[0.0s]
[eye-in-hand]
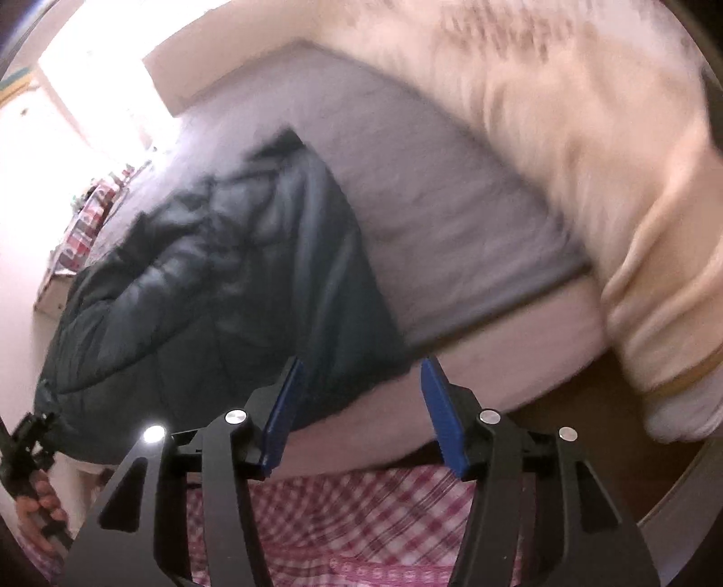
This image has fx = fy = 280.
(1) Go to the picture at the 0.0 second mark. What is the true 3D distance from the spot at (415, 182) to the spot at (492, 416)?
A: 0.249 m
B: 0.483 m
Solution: A: 0.249 m
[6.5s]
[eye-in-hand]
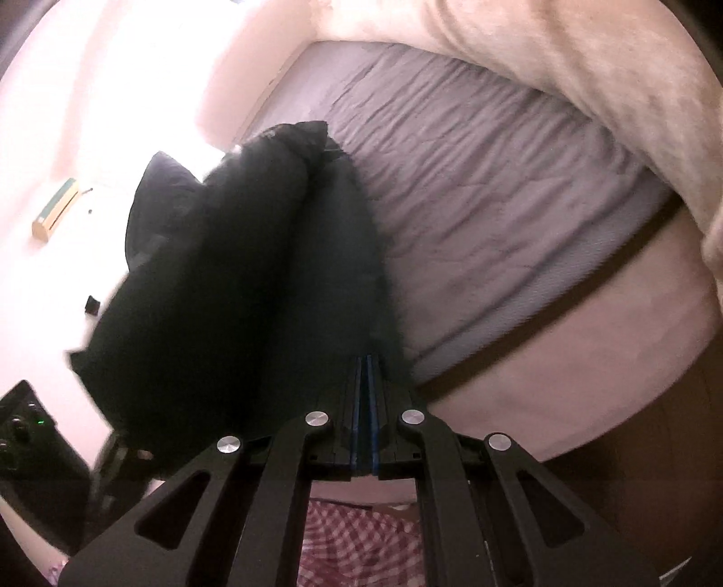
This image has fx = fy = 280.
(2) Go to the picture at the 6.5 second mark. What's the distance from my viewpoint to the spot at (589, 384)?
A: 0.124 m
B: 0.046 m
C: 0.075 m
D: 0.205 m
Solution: C: 0.075 m
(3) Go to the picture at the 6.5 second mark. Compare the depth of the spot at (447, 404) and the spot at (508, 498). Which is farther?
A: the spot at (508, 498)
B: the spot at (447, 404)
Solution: B: the spot at (447, 404)
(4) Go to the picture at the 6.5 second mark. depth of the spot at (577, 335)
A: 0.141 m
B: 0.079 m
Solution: B: 0.079 m
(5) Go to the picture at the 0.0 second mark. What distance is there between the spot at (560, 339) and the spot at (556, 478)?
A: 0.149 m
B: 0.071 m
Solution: A: 0.149 m
